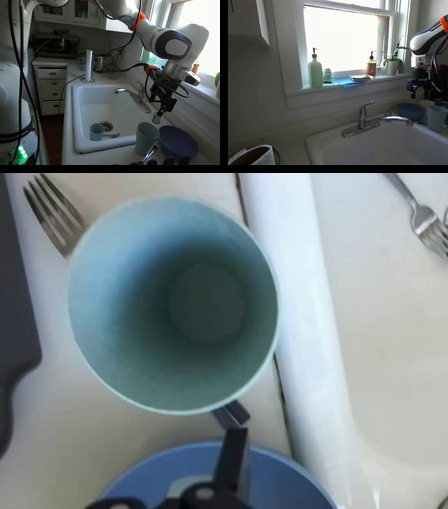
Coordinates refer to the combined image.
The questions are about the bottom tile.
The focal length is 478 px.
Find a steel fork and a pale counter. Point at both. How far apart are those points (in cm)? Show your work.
Steel fork: pixel (67, 236), depth ≈ 29.6 cm
Pale counter: pixel (55, 464), depth ≈ 33.5 cm
Gap across the image ≈ 15.0 cm
Depth gap = 33.5 - 29.6 = 3.9 cm
Distance = √(gap across the image² + depth gap²) = √(15.0² + 3.9²) = 15.5 cm
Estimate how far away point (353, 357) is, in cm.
50.6
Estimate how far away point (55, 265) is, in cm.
30.7
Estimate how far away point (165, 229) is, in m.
0.23
